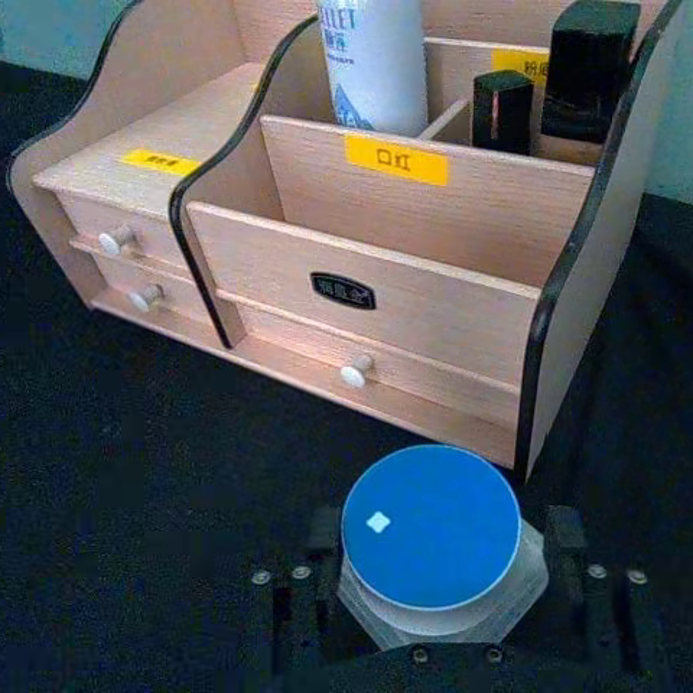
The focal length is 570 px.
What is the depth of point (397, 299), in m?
0.22
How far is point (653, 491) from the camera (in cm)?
22.8
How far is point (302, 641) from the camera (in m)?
0.12
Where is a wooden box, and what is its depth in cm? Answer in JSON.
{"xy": [419, 280], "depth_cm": 20.4}
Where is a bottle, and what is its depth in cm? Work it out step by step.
Position in the image: (371, 36)
Opposite edges: (327, 70), (425, 65)
Span in pixels = √((425 − 327)² + (70 − 65)²) = 98 px
True span ≈ 4.3 cm
Depth = focal length × true span / span in pixels = 570 × 4.3 / 98 = 25.0 cm
